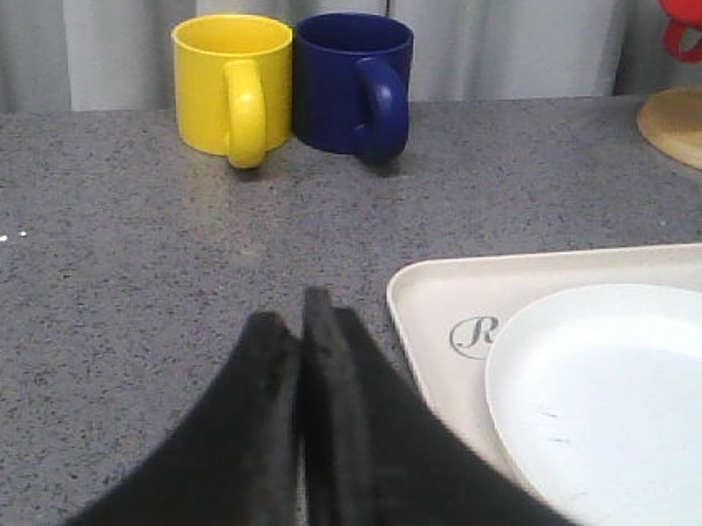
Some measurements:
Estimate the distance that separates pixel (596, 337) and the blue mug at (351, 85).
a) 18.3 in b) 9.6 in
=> b
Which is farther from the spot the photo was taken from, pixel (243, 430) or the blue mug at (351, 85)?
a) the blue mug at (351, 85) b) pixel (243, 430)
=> a
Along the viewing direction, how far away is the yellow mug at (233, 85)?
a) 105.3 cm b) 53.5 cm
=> b
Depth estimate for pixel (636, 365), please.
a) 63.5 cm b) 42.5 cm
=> b
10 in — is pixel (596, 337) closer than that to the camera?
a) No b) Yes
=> a
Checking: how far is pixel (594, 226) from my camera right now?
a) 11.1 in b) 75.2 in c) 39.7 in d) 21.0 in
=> d
